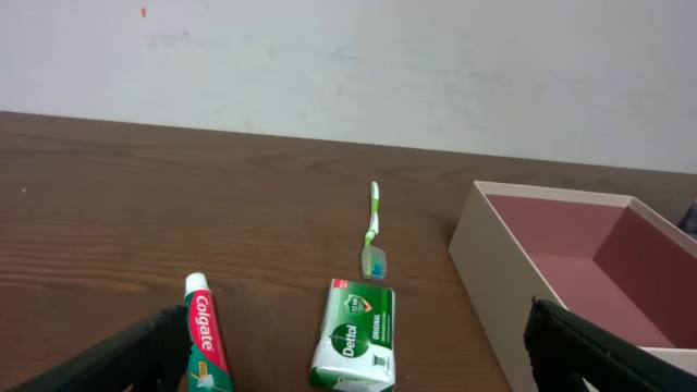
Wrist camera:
From the current fingertip position, the soap at (354, 353) is reached by moving 2 mm to the right, 132 mm down and 100 mm forward.
Centering the tool tip on the toothpaste tube at (209, 377) calls for a sideways translation of 92 mm to the left.
Going by the hand-eye camera, the hand must shift toward the toothpaste tube at (209, 377) down.
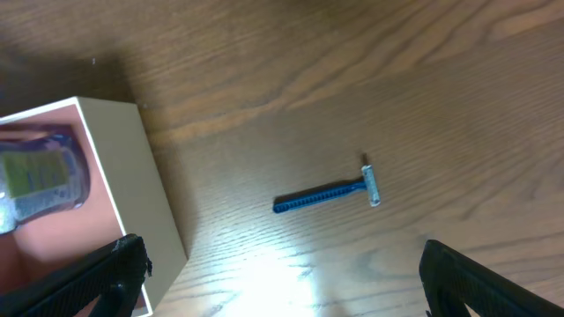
Centering the tool tip on the blue razor calls for a sideways translation of 17 mm to the right.
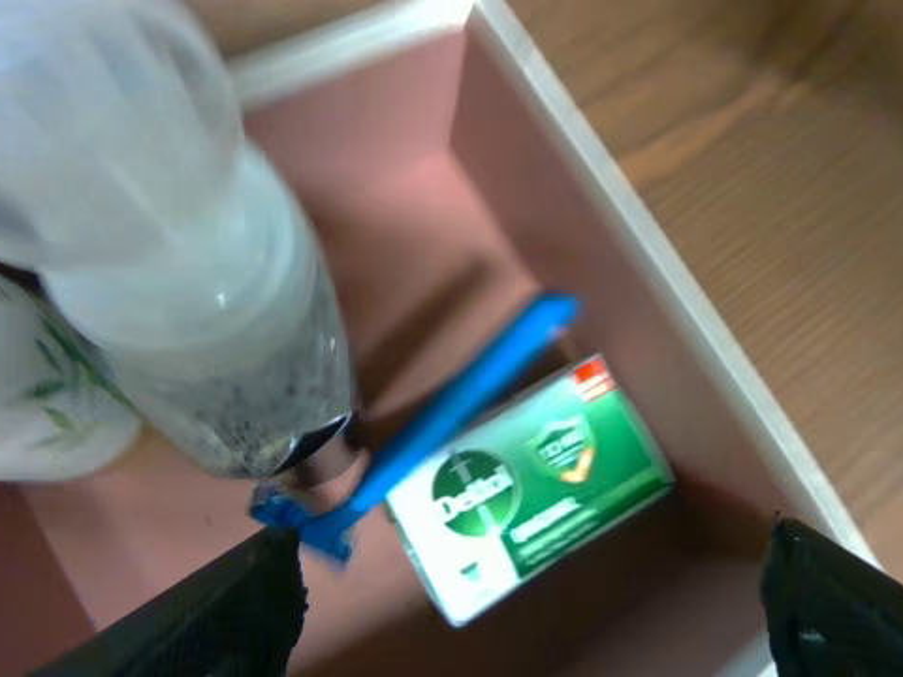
Centering the tool tip on the green soap packet calls for a sideways translation of 12 mm to the right.
